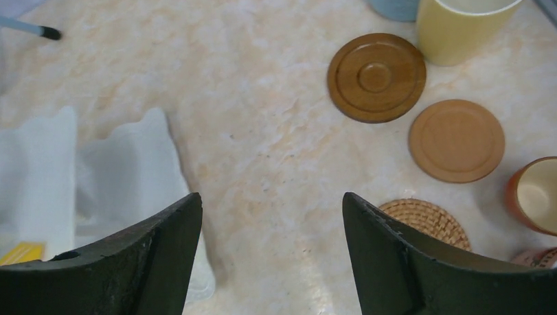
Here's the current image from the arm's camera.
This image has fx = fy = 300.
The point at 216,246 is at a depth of 35.2 centimeters.
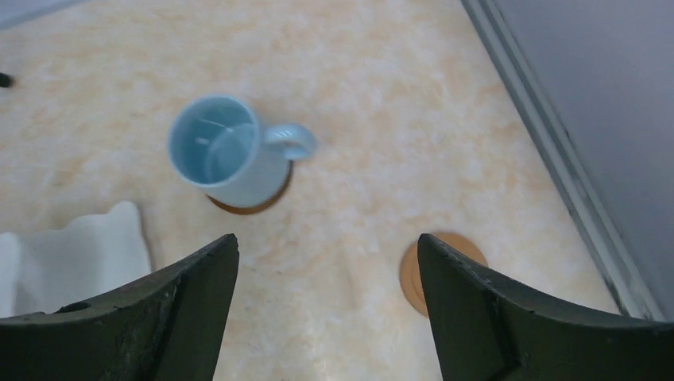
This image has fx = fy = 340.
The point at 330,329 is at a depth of 35.9 centimeters.
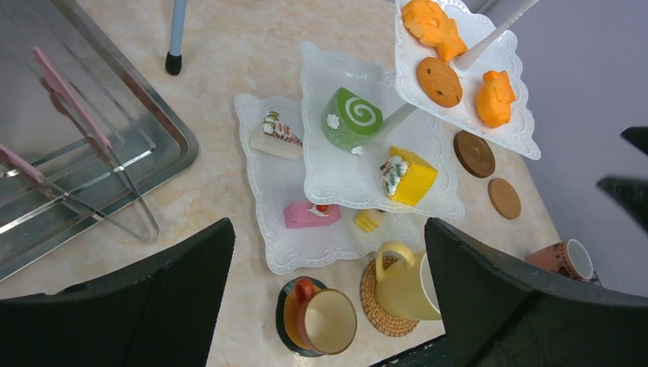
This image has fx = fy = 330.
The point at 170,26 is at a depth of 46.2 centimeters.
